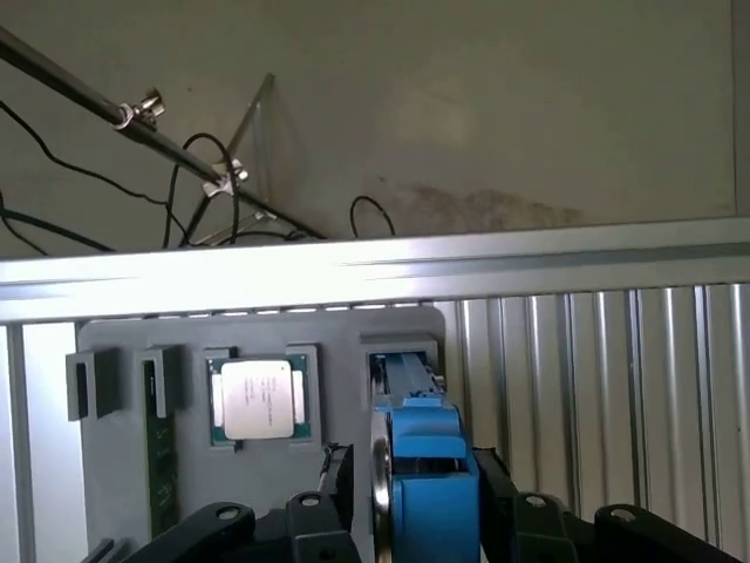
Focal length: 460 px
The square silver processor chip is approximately 3.8 cm in width.
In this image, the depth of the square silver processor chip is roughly 24.4 cm.
